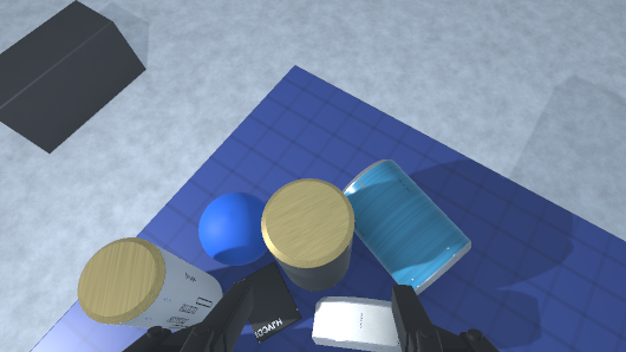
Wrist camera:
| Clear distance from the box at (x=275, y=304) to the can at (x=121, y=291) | 1.2 cm |
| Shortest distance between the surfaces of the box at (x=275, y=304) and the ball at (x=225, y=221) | 1.2 cm |
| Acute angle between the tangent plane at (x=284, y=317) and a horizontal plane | 1 degree |
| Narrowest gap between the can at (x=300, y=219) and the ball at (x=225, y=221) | 0.8 cm |
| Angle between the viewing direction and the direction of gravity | 26 degrees |
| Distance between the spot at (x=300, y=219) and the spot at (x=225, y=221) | 8.9 cm |
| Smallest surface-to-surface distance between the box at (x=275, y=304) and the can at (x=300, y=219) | 0.5 cm |
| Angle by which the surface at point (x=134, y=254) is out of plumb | 90 degrees |
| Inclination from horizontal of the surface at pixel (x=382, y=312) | 12 degrees |
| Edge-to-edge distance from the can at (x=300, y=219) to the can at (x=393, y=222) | 0.6 cm |
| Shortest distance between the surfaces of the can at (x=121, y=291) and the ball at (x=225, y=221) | 1.4 cm |
